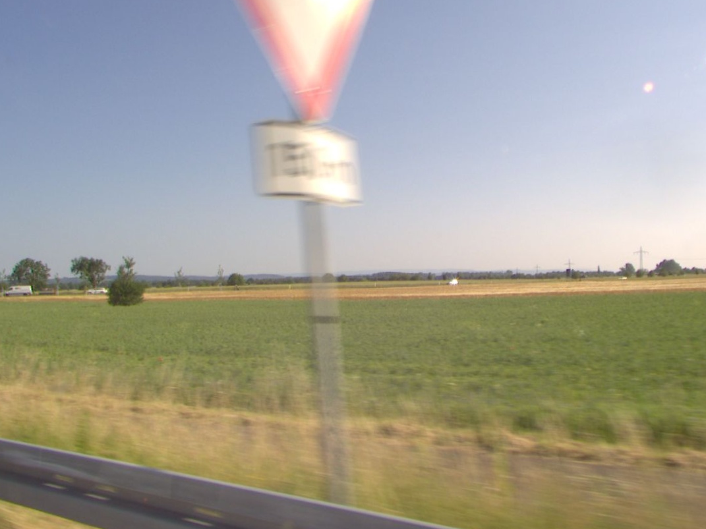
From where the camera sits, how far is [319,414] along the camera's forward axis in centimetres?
1257

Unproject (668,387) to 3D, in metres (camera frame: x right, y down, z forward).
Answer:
(6.75, 2.51, 13.41)

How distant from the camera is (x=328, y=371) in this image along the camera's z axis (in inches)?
706

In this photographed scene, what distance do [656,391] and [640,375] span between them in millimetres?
2575

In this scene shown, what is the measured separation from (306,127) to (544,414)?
8990 mm

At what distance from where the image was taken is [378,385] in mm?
14252

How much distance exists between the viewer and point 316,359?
20671 mm

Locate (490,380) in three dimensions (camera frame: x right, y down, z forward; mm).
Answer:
(3185, 2562, 14668)

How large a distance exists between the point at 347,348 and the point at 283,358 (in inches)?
84.7

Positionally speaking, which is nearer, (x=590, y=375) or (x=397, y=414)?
(x=397, y=414)

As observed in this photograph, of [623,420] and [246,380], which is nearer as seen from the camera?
[623,420]

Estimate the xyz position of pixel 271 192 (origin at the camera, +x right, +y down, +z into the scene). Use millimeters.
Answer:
(-335, -284, 2716)

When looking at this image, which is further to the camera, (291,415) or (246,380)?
(246,380)

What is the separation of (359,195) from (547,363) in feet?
49.6

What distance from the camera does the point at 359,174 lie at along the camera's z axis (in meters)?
3.15

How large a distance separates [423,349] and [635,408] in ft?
37.5

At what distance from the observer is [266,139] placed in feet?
8.89

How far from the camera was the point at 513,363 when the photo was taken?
17.2 meters

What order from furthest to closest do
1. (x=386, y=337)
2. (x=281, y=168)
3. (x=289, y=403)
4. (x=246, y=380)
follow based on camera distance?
(x=386, y=337) > (x=246, y=380) > (x=289, y=403) > (x=281, y=168)

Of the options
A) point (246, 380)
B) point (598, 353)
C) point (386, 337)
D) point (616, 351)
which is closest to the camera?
point (246, 380)

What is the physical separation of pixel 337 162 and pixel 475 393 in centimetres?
1063

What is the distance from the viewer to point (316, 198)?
9.29ft

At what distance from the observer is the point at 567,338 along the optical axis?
22.6m
